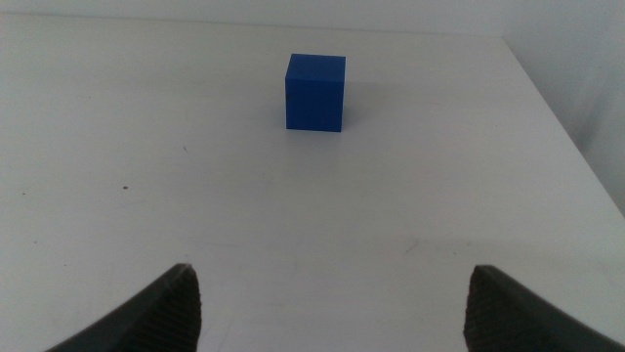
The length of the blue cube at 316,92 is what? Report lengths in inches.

2.8 in

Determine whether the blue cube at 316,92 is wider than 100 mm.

no

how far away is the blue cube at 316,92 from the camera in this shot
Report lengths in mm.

385 mm

